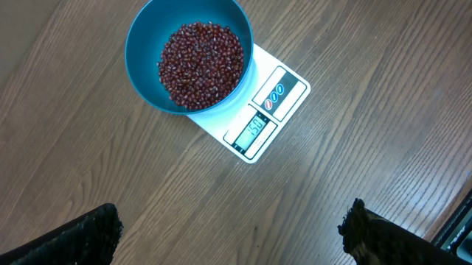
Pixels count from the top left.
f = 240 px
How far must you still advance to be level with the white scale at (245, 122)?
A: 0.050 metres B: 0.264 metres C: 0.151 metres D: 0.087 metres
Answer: B
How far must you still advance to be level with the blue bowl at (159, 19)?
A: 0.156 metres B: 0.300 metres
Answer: B
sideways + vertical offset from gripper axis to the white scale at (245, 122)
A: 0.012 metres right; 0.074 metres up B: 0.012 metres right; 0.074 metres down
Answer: B
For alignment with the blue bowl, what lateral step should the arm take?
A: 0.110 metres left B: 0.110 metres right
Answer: A
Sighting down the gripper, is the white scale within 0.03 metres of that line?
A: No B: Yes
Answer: A
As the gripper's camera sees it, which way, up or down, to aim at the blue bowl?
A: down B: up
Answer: B
